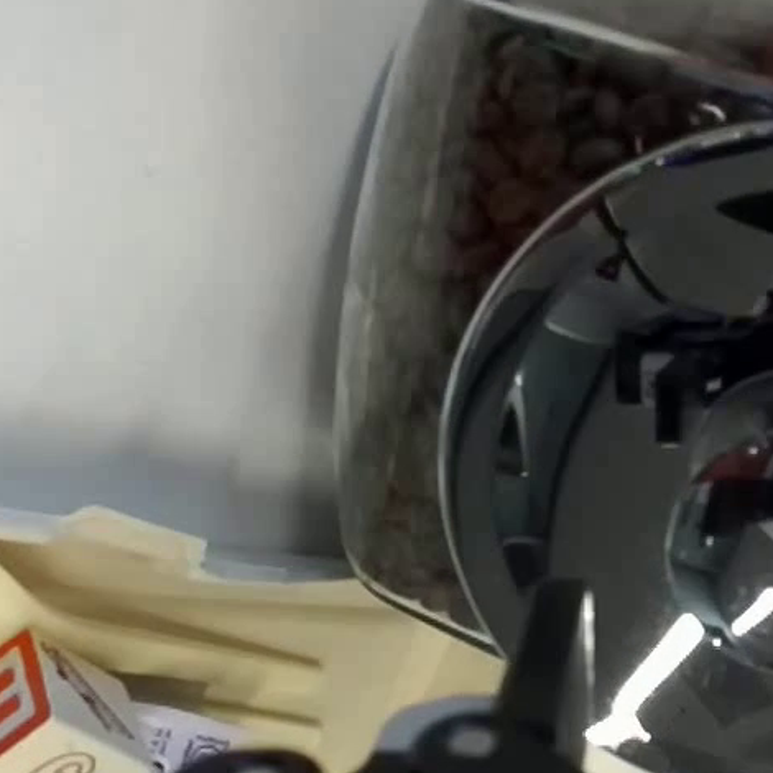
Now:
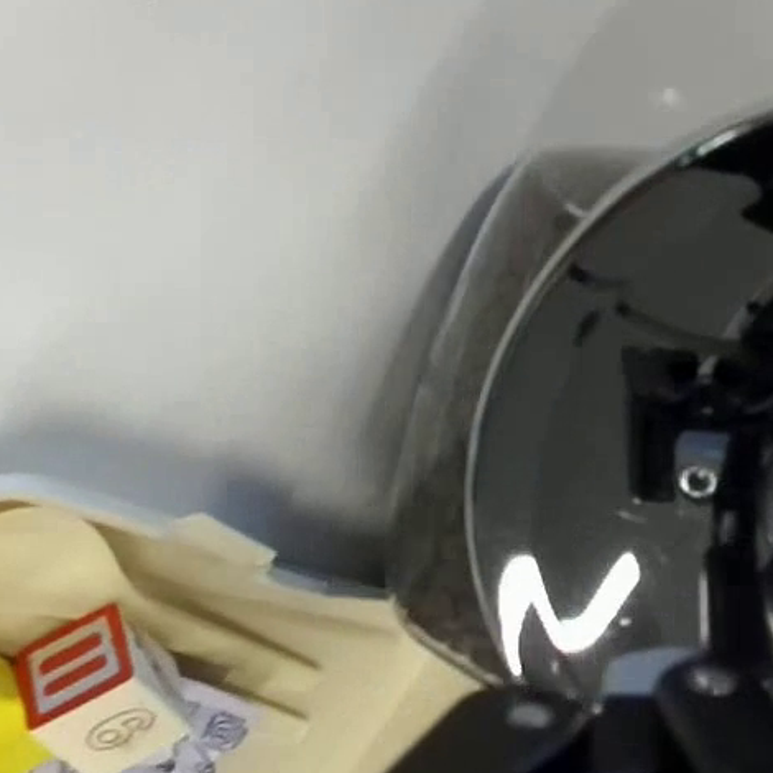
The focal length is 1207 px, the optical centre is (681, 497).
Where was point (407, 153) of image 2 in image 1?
[282, 18]
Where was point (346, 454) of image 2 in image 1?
[287, 406]
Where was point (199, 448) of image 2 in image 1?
[100, 428]
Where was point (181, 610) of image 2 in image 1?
[122, 625]
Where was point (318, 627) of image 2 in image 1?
[300, 619]
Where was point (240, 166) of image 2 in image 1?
[58, 59]
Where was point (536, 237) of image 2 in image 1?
[442, 84]
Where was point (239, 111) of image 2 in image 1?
out of view
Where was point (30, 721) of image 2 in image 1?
out of view
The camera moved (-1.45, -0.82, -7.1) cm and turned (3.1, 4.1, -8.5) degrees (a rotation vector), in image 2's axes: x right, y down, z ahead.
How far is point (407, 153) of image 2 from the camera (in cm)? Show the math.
Same point in image 1: (282, 18)
Lens distortion: small
With the camera's turn undone = (282, 18) rotated by (-3.1, -4.1, 8.5) degrees = (265, 22)
Disparity in x = 265 - 407 = -142 px
Pixels from centre = 265 - 681 = -416 px
Depth = (focal length * move right - pixels from centre * move ahead) / disparity = (1207 * (-1.45) - (-416) * (-7.1)) / (-142) = (-1750.15 - 2953.6) / (-142) = -4703.75 / (-142) = 33.1 cm
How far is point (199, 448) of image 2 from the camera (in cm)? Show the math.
Same point in image 1: (100, 428)
Lens distortion: small
With the camera's turn undone = (100, 428) rotated by (-3.1, -4.1, 8.5) degrees = (5, 397)
Disparity in x = 5 - 199 = -194 px
Pixels from centre = 5 - 681 = -676 px
Depth = (focal length * move right - pixels from centre * move ahead) / disparity = (1207 * (-1.45) - (-676) * (-7.1)) / (-194) = (-1750.15 - 4799.6) / (-194) = -6549.75 / (-194) = 33.8 cm
